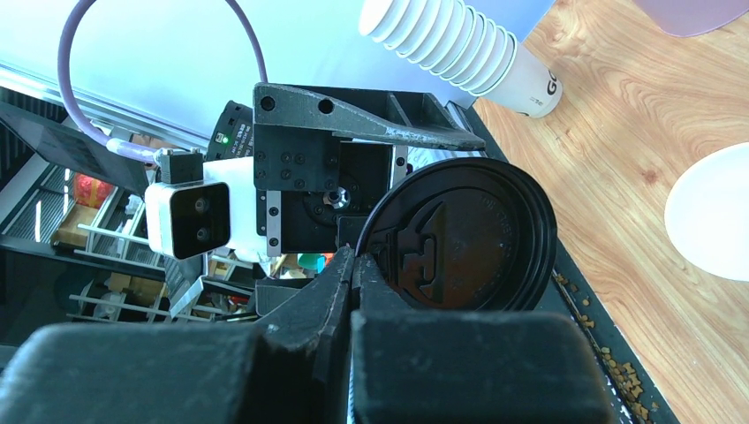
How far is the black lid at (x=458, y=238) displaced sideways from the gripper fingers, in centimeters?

4.4 centimeters right

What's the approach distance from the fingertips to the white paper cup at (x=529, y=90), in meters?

0.356 meters

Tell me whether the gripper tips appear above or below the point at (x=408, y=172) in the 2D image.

below

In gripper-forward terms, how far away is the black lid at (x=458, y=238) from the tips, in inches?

0.6 inches

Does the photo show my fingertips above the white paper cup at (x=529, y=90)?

no

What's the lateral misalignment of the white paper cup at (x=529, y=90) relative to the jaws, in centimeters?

21.3 centimeters right

